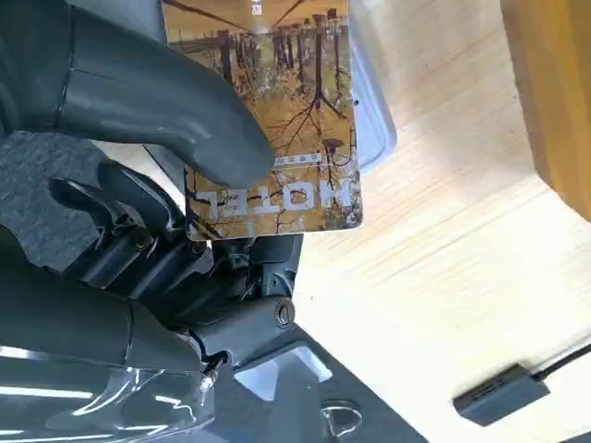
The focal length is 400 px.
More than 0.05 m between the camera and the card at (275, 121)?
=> Yep.
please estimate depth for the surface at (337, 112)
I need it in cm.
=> About 11.3 cm.
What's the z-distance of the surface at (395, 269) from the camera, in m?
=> About 0.258 m.
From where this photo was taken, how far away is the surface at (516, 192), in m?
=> About 0.239 m.
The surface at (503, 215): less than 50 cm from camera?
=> Yep.
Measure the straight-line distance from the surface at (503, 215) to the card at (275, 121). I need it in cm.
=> About 18.8 cm.
